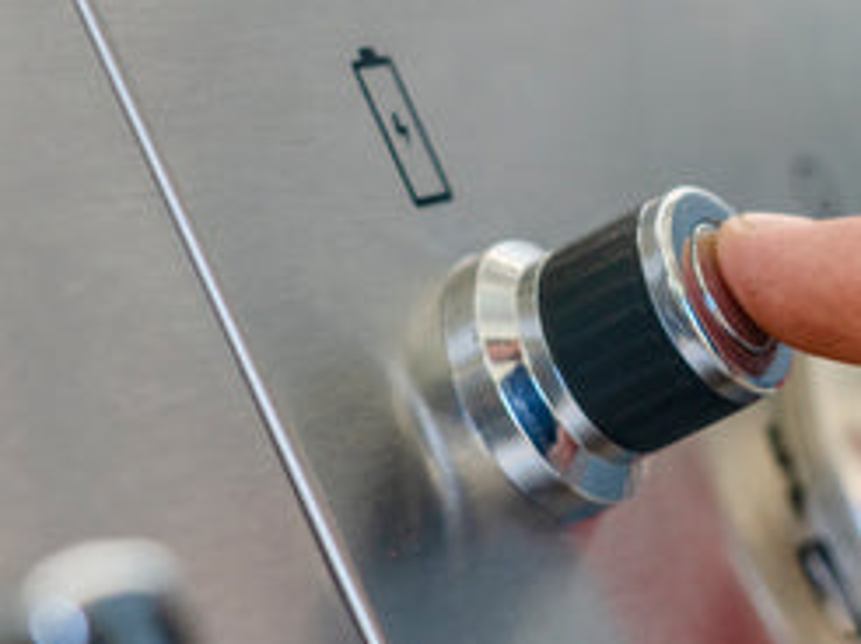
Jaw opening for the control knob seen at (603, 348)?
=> Something like 30 mm.
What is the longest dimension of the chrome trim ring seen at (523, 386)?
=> Looks like 29 mm.
